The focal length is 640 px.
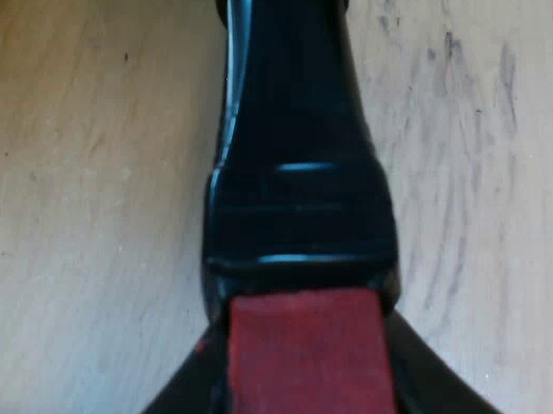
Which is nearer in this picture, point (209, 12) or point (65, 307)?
point (65, 307)

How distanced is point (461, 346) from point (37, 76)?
19.6 cm

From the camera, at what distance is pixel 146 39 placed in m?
0.271

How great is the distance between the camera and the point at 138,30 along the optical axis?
0.273 m

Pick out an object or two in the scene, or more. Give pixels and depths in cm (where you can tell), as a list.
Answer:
- pale wooden table (73, 179): 24.4 cm
- holder (296, 138)

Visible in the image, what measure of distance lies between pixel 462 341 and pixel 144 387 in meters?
0.105

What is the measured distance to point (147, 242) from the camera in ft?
0.760

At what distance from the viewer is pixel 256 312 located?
8.9 cm

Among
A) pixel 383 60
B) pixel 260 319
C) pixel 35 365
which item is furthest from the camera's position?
pixel 383 60

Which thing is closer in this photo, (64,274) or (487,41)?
(64,274)

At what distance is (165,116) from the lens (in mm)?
254

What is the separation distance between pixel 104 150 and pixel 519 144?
158 mm

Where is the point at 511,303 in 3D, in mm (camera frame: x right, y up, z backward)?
(79, -33, -214)

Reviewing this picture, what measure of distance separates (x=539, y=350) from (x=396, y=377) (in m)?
0.138

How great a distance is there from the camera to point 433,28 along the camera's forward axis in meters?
0.264

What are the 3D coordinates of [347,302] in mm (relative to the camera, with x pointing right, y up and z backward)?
(10, -14, -90)

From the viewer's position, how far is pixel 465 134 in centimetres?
24.2

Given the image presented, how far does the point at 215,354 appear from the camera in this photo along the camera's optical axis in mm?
96
